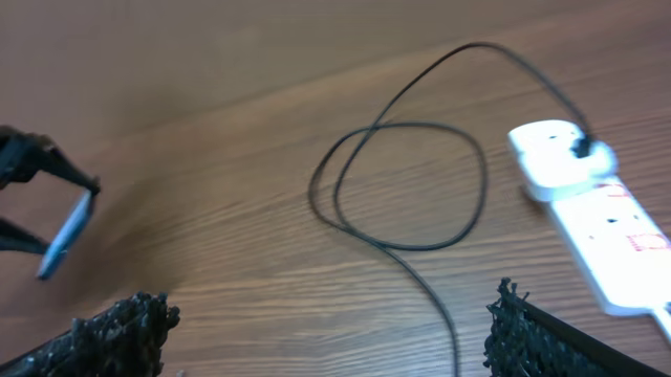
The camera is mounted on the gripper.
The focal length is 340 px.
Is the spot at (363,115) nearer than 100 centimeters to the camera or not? yes
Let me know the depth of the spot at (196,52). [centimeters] roughly 58.8 centimeters
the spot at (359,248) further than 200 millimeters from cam yes
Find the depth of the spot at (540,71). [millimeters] roughly 460 millimeters
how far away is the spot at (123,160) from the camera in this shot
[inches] roughly 25.7 inches
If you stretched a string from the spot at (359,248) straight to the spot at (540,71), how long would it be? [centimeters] roughly 35.0 centimeters
